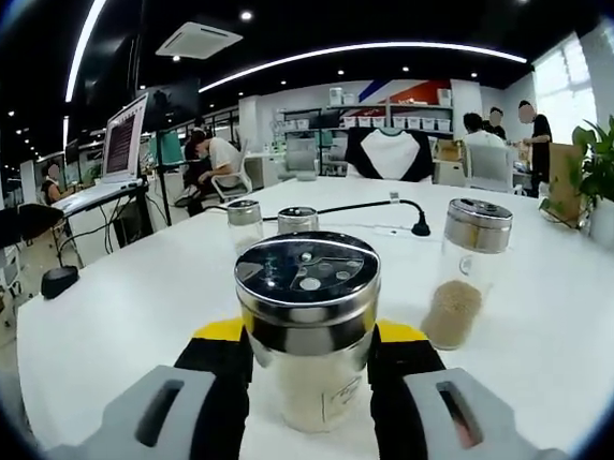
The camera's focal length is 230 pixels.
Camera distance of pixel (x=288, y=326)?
Roughly 0.067 metres
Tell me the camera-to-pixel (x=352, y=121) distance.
Roughly 4.512 metres
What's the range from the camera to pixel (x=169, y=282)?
Roughly 0.263 metres
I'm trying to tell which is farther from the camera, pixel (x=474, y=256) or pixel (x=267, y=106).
Pixel (x=267, y=106)
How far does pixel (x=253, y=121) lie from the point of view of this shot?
Roughly 5.369 metres
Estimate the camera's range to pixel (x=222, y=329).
Roughly 0.086 metres
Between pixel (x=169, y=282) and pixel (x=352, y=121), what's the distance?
Roughly 5.050 metres
